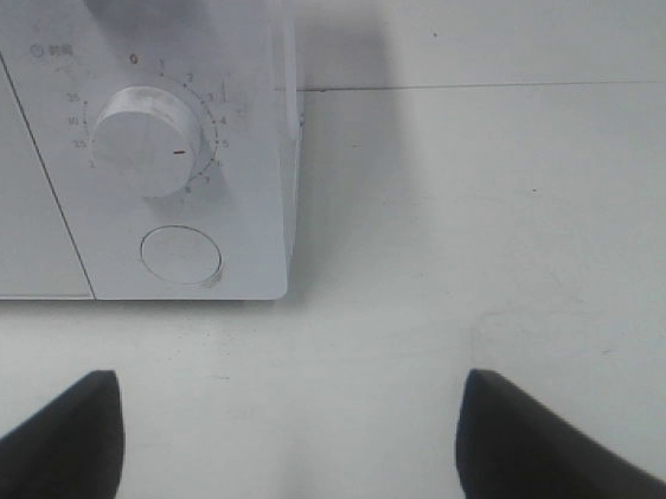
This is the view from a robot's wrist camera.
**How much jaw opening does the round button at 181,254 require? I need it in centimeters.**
About 3.5 cm.

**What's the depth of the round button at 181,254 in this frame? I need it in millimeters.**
About 262 mm.

